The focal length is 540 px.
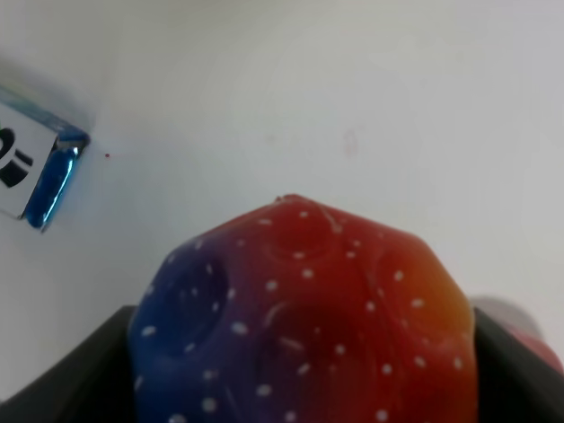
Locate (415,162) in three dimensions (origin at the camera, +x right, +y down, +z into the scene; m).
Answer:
(0.081, -0.030, 0.331)

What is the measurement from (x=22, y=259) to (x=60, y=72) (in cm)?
11.8

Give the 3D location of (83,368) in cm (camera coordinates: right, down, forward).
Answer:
(-3.3, 2.6, 9.1)

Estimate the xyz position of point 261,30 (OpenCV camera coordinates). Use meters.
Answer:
(-0.012, -0.105, 0.317)

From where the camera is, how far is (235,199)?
336 mm

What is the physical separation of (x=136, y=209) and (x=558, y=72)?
0.27m

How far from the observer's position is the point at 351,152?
33.0cm

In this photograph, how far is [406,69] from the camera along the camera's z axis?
1.052 ft

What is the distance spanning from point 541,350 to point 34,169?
321mm

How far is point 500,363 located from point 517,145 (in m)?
0.27

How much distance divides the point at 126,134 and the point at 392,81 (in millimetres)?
162

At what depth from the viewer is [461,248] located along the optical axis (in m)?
0.34

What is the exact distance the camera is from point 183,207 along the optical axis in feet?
1.11

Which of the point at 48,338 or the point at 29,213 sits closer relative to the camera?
the point at 29,213

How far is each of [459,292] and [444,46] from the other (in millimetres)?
148

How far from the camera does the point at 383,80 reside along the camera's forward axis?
0.32m

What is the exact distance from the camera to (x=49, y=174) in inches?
11.88

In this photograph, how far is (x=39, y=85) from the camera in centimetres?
32.4

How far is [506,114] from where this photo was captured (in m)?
0.33
